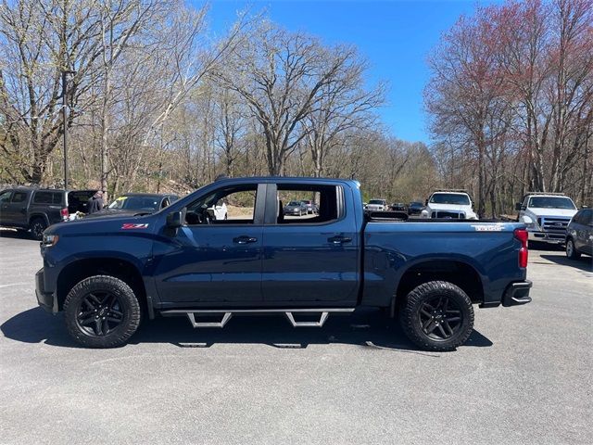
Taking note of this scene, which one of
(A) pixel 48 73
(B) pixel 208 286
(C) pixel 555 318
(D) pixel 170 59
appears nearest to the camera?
(B) pixel 208 286

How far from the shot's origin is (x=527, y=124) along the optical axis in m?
30.6

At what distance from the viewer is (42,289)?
502 cm

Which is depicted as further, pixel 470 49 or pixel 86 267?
pixel 470 49

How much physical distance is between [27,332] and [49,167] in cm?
2165

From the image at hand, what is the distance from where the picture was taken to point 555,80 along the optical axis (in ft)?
92.5

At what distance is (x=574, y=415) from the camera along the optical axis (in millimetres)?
3652

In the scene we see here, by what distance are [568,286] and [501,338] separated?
4697 millimetres

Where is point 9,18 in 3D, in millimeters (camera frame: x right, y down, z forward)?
(-12928, -9211, 20438)

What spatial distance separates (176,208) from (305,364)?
2186mm

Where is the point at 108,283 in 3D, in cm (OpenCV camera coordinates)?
(-206, 67, 497)

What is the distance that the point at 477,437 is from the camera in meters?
3.33

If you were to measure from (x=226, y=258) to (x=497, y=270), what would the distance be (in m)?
3.03

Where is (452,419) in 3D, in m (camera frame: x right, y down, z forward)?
(1.23, 1.55, 3.58)

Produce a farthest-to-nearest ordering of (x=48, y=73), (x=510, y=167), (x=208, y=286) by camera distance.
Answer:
1. (x=510, y=167)
2. (x=48, y=73)
3. (x=208, y=286)

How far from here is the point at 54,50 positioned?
2086 cm

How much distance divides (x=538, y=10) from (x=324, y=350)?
30022 mm

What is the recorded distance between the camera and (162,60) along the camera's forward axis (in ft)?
81.8

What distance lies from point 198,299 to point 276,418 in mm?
1838

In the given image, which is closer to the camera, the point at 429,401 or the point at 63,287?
the point at 429,401

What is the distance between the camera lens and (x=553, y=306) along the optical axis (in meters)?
7.45

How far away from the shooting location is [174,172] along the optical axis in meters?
44.8

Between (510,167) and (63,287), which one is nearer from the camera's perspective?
(63,287)
